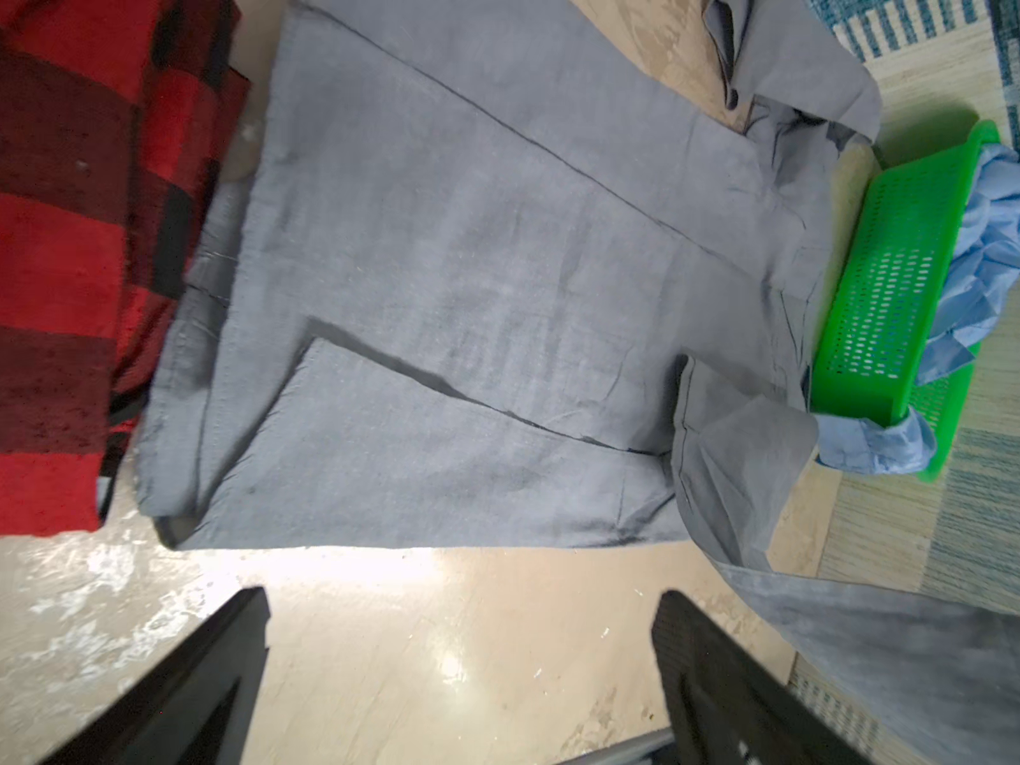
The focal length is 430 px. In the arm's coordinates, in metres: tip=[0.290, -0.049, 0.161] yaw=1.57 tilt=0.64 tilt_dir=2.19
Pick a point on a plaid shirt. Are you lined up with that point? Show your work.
Plaid shirt: pixel (57, 115)
Spot straight below the gripper: (310, 456)
Offset right in the picture ≈ -0.076 m
Offset up in the picture ≈ 0.118 m
Picture right, in the arm's axes = (cos(yaw), sin(yaw)) = (cos(1.57), sin(1.57)) = (0.001, 1.000)
Picture up, in the arm's axes = (-sin(yaw), cos(yaw)) = (-1.000, 0.001)
Move = offset right × picture right + offset up × picture up = -0.076 × (0.001, 1.000) + 0.118 × (-1.000, 0.001) = (-0.118, -0.076) m
Target = tip + move = (0.290, -0.049) + (-0.118, -0.076) = (0.172, -0.125) m
Distance to move = √((-0.118)² + (-0.076)²) = 0.140 m
Lined up (within 0.02 m)? 0.140 ≥ 0.02, so no
